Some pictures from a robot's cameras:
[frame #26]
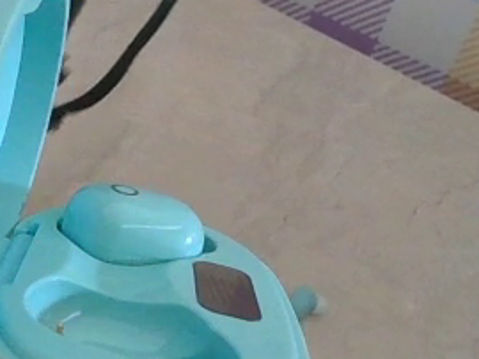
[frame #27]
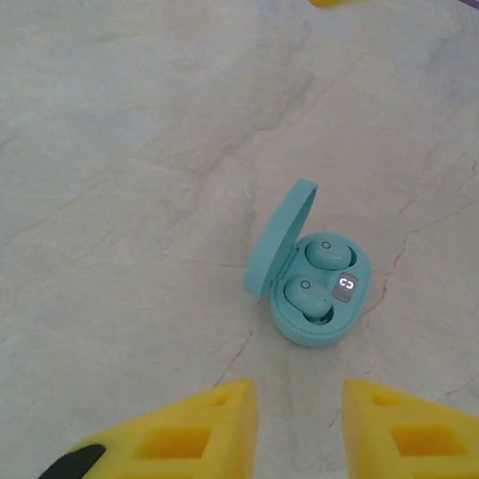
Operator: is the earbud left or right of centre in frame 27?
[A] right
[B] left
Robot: [A] right
